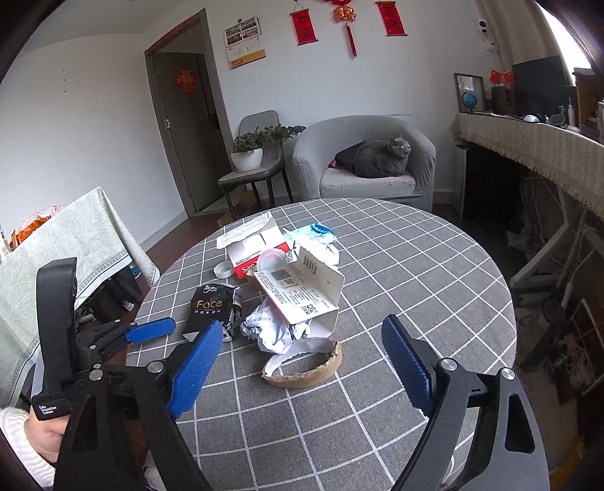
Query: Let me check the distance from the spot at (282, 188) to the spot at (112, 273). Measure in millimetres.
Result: ~1479 millimetres
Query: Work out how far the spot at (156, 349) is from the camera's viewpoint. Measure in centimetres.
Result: ~20.5 centimetres
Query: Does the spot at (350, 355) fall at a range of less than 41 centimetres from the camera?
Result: yes
